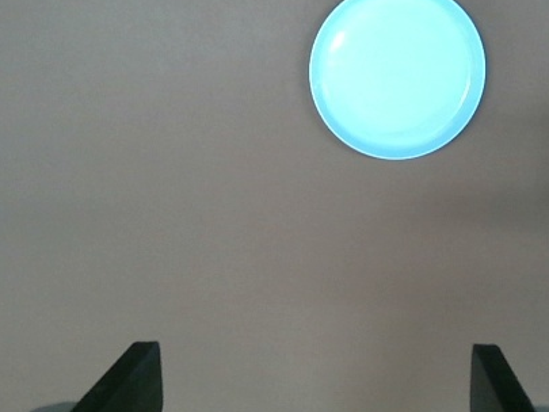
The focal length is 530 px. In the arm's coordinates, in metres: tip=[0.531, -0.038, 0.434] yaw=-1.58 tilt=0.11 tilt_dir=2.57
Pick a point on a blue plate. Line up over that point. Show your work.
Blue plate: pixel (396, 71)
Going straight down, the gripper lands at: (361, 160)
Gap right in the image: about 0.039 m
Gap up in the image: about 0.098 m
Image right, in the arm's axes = (cos(yaw), sin(yaw)) = (cos(-1.58), sin(-1.58)) = (-0.009, -1.000)
Image up, in the arm's axes = (-sin(yaw), cos(yaw)) = (1.000, -0.009)
Move = gap right * image right + gap up * image up = 0.039 * (-0.009, -1.000) + 0.098 * (1.000, -0.009) = (0.098, -0.040) m
New position = tip + move = (0.531, -0.038) + (0.098, -0.040) = (0.629, -0.078) m
Distance to move = sqrt(0.098^2 + (-0.040)^2) = 0.106 m
Lined up to begin with (within 0.02 m)? 0.106 >= 0.02, so no
